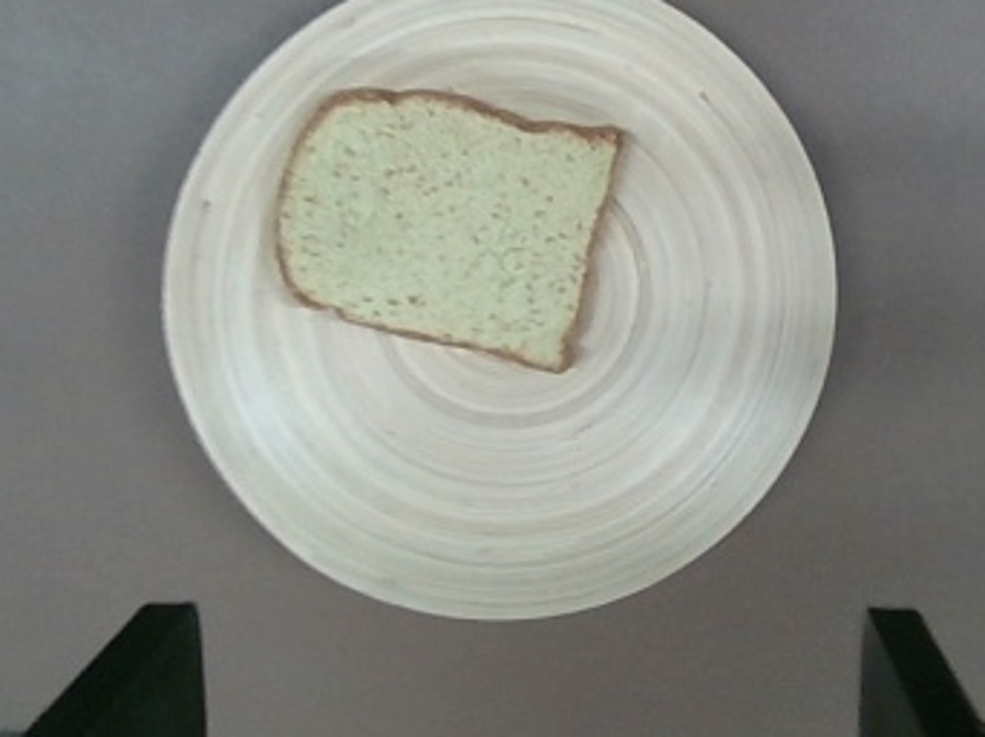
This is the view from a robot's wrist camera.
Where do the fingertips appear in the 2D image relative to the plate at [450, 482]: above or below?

The fingertips appear below the plate at [450, 482] in the 2D image.

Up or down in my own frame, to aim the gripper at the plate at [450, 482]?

Move down.

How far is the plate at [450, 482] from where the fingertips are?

The fingertips are 37.8 cm from the plate.

